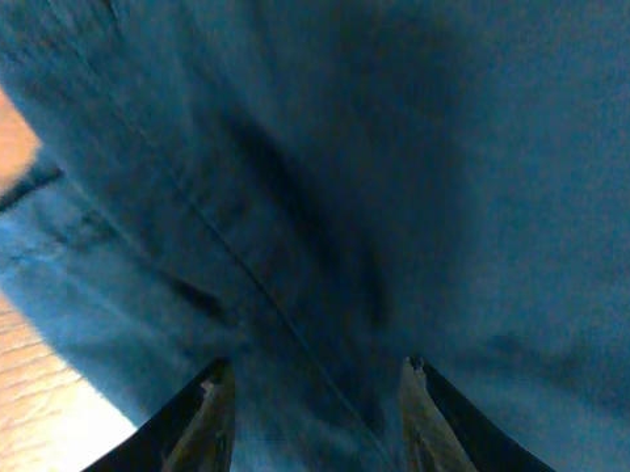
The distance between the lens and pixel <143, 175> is 10.8 cm.
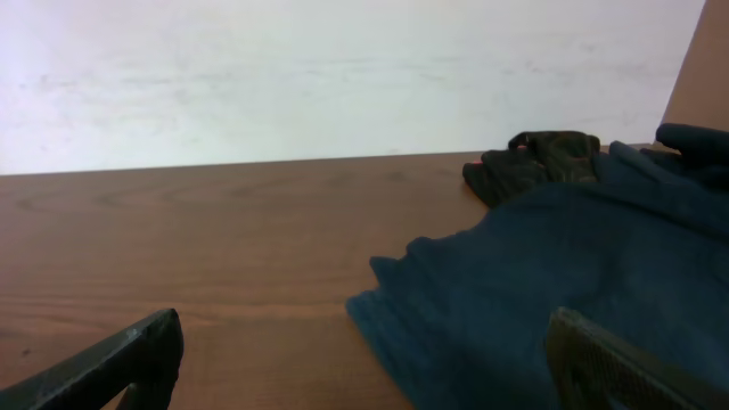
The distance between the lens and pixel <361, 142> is 59.7 cm.
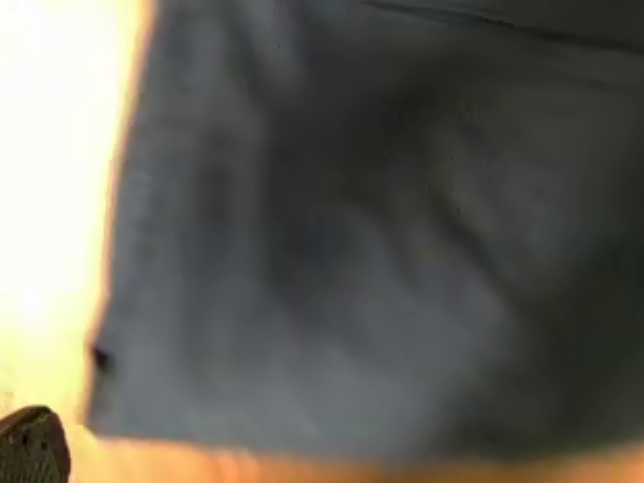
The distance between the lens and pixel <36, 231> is 22.2 cm.
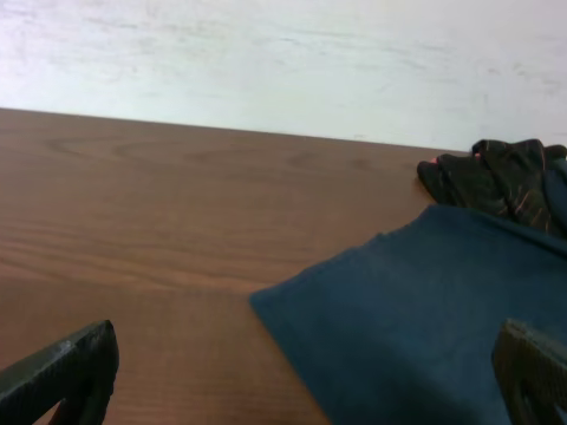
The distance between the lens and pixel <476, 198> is 42.1 cm.
